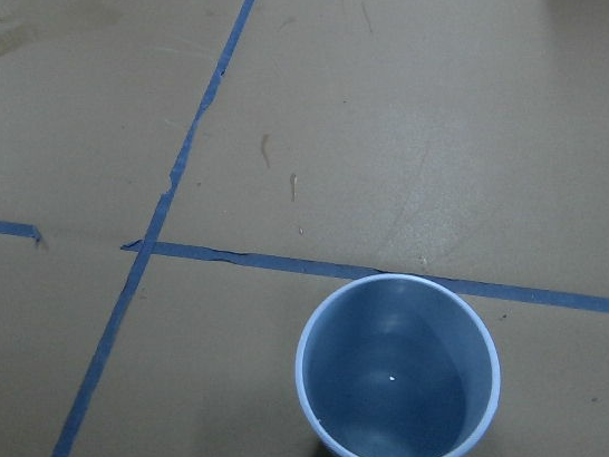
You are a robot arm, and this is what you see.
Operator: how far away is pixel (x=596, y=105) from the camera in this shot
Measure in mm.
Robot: Maybe 398 mm.
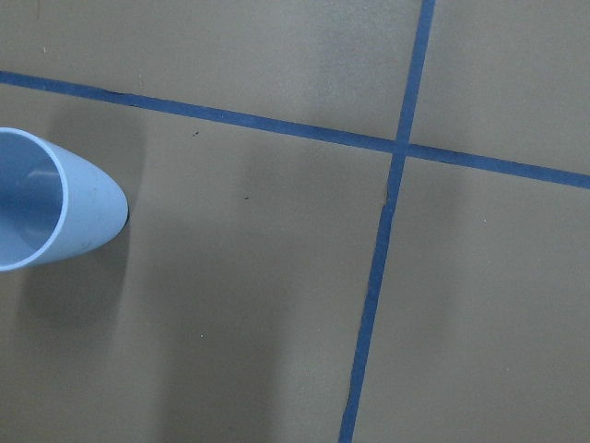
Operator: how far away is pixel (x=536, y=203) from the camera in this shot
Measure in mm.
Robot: Maybe 324 mm.
